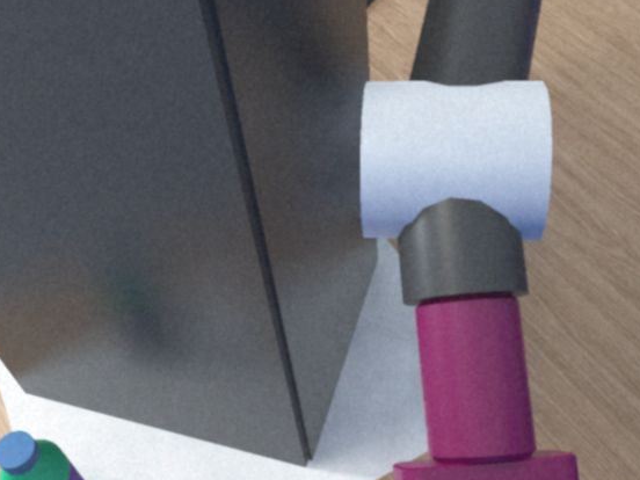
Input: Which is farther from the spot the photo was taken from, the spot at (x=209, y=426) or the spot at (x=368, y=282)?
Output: the spot at (x=368, y=282)
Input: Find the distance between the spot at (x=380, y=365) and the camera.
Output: 773 mm
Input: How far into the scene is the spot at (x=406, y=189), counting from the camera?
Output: 385 mm
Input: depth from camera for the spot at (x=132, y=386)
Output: 692 mm
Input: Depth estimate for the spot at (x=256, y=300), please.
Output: 521 mm
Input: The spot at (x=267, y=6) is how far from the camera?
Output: 412 mm
